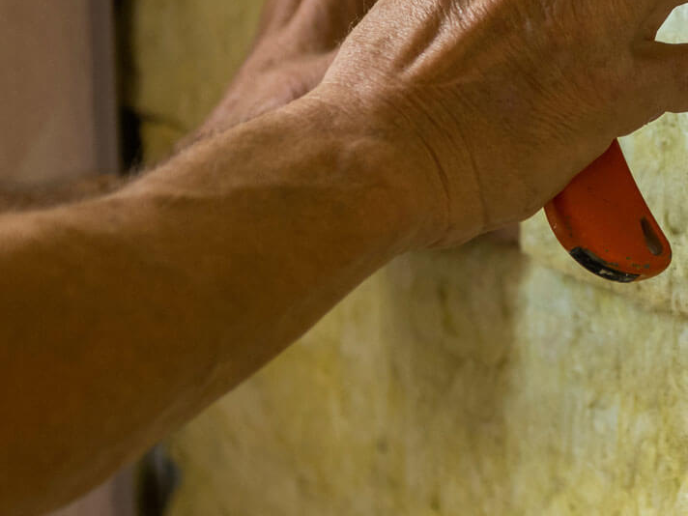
In the real world, how wide is the orange knife handle at pixel (609, 221)? Answer: 3.0 cm
What depth would a depth sensor at the camera report for the orange knife handle at pixel (609, 221)? Answer: 65.0 cm
